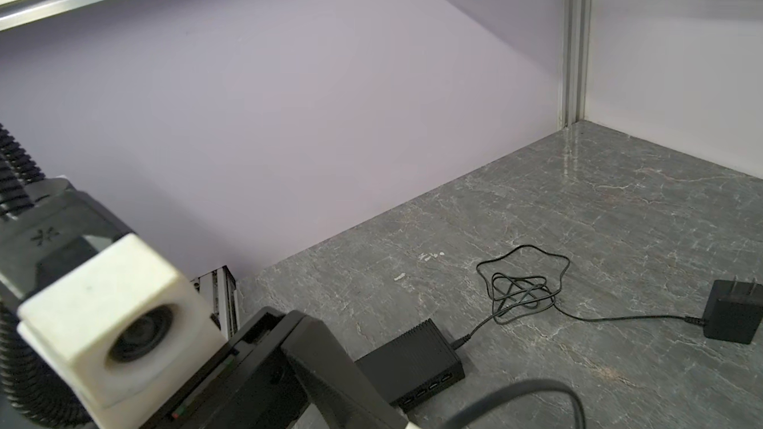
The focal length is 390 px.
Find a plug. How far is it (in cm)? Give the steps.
Location: (735, 308)
Edge pixels: (730, 341), (739, 282)
Span in the image = sqrt((739 - 730)^2 + (341 - 282)^2) = 60 px
Physical span ≈ 5.3 cm
Depth = focal length * physical span / span in the image = 390 * 5.3 / 60 = 34.5 cm
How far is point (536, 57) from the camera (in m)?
0.714
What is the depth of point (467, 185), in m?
0.677
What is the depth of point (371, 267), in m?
0.570
